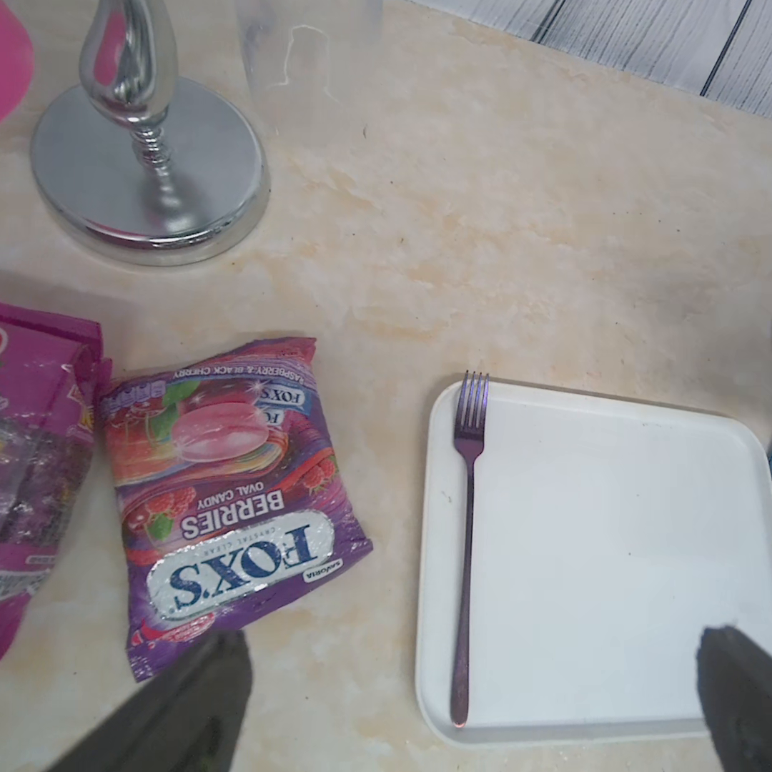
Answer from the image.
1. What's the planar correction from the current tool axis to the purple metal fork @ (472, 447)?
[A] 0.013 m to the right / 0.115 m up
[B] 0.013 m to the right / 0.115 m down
B
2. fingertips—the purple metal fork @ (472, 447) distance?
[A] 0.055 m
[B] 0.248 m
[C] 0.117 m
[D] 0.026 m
B
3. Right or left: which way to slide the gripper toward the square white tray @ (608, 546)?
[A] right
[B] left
A
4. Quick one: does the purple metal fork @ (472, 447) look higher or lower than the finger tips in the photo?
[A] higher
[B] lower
A
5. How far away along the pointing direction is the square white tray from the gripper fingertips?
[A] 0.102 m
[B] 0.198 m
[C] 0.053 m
B
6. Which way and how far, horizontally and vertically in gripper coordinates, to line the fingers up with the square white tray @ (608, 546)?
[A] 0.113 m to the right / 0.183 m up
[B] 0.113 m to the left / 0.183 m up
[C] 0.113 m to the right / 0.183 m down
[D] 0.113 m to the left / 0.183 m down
C
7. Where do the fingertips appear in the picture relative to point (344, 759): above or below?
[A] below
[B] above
B
